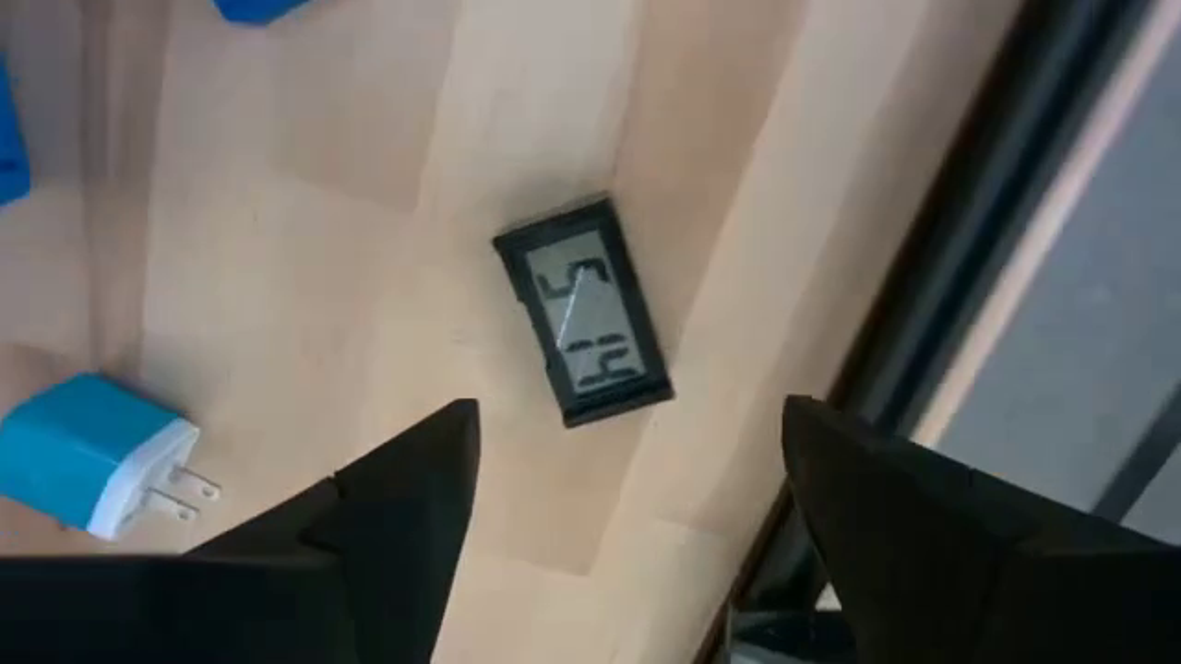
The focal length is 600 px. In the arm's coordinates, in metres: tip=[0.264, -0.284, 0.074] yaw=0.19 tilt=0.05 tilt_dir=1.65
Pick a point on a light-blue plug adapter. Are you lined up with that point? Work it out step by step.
Light-blue plug adapter: at (91, 452)
Going straight down, the gripper lands at: (622, 316)
Offset right in the image ≈ -0.154 m
Offset up in the image ≈ -0.038 m
Image right, in the arm's axes = (cos(yaw), sin(yaw)) = (cos(0.19), sin(0.19)) = (0.982, 0.189)
Image up, in the arm's axes = (-sin(yaw), cos(yaw)) = (-0.189, 0.982)
Move = offset right × image right + offset up × image up = -0.154 × (0.982, 0.189) + (-0.038) × (-0.189, 0.982) = (-0.144, -0.066) m
Goal = tip + move = (0.264, -0.284) + (-0.144, -0.066) = (0.120, -0.350) m
Distance to move = √((-0.144)² + (-0.066)²) = 0.158 m
Lined up (within 0.02 m)? 0.158 ≥ 0.02, so no
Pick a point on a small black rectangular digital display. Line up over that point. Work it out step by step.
Small black rectangular digital display: at (585, 312)
Going straight down, the gripper lands at: (622, 316)
Offset right in the image ≈ -0.011 m
Offset up in the image ≈ 0.001 m
Image right, in the arm's axes = (cos(yaw), sin(yaw)) = (cos(0.19), sin(0.19)) = (0.982, 0.189)
Image up, in the arm's axes = (-sin(yaw), cos(yaw)) = (-0.189, 0.982)
Move = offset right × image right + offset up × image up = -0.011 × (0.982, 0.189) + 0.001 × (-0.189, 0.982) = (-0.011, -0.001) m
Goal = tip + move = (0.264, -0.284) + (-0.011, -0.001) = (0.253, -0.285) m
Distance to move = √((-0.011)² + (-0.001)²) = 0.011 m
Lined up already (within 0.02 m)? 0.011 < 0.02, so yes
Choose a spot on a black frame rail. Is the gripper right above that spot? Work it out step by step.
Black frame rail: at (960, 260)
Going straight down, the gripper lands at: (622, 316)
Offset right in the image ≈ 0.097 m
Offset up in the image ≈ 0.016 m
Image right, in the arm's axes = (cos(yaw), sin(yaw)) = (cos(0.19), sin(0.19)) = (0.982, 0.189)
Image up, in the arm's axes = (-sin(yaw), cos(yaw)) = (-0.189, 0.982)
Move = offset right × image right + offset up × image up = 0.097 × (0.982, 0.189) + 0.016 × (-0.189, 0.982) = (0.092, 0.034) m
Goal = tip + move = (0.264, -0.284) + (0.092, 0.034) = (0.356, -0.250) m
Distance to move = √(0.092² + 0.034²) = 0.098 m
Lined up (within 0.02 m)? 0.098 ≥ 0.02, so no
